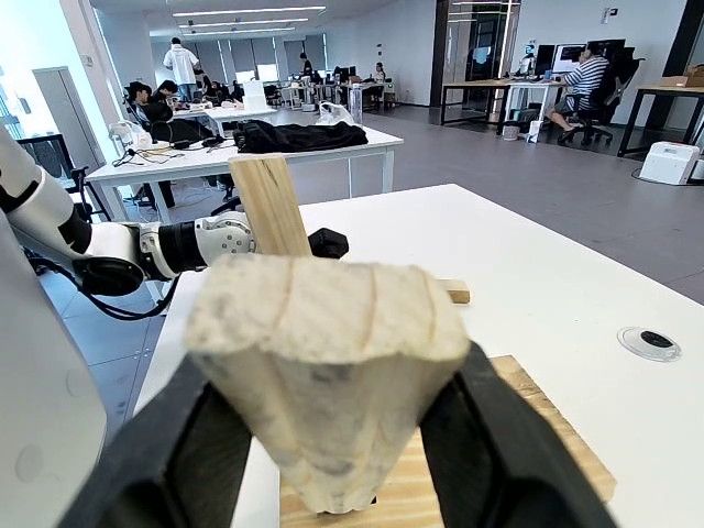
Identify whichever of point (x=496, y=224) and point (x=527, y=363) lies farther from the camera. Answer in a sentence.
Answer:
Of point (x=496, y=224) and point (x=527, y=363), the one sitting further away is point (x=496, y=224).
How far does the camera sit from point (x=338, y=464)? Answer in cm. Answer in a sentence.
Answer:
The distance between the lens and point (x=338, y=464) is 9 cm.
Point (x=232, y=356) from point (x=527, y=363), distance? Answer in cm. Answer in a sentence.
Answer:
Taking depth into account, point (x=232, y=356) and point (x=527, y=363) are 38 cm apart.
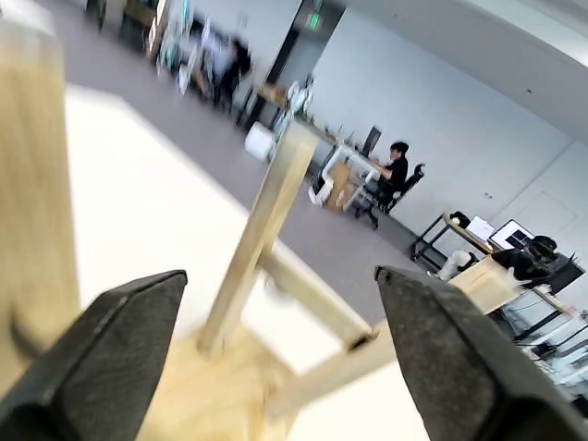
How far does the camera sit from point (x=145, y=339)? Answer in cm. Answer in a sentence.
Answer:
The distance between the lens and point (x=145, y=339) is 7 cm.
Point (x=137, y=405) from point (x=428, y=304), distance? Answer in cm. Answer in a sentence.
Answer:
Taking depth into account, point (x=137, y=405) and point (x=428, y=304) are 8 cm apart.
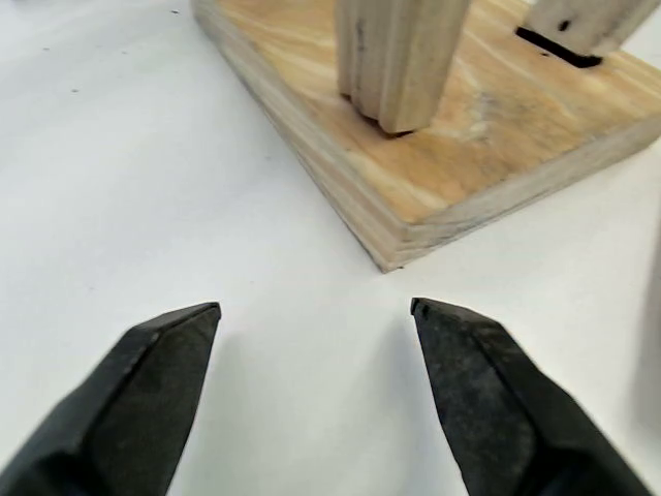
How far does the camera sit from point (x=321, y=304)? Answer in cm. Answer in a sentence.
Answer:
The distance between the lens and point (x=321, y=304) is 12 cm.
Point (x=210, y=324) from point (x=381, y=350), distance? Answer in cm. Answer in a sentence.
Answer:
Taking depth into account, point (x=210, y=324) and point (x=381, y=350) are 6 cm apart.
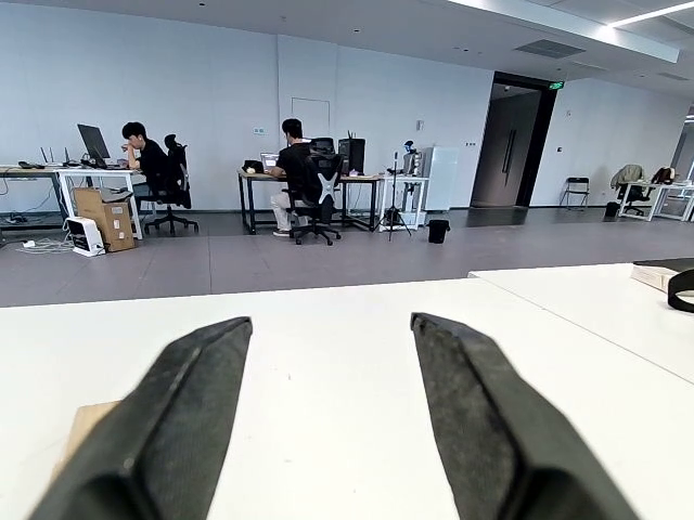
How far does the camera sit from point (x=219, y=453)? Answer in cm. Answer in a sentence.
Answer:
The distance between the lens and point (x=219, y=453) is 8 cm.
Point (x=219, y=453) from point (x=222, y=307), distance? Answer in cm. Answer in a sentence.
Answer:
Taking depth into account, point (x=219, y=453) and point (x=222, y=307) are 33 cm apart.
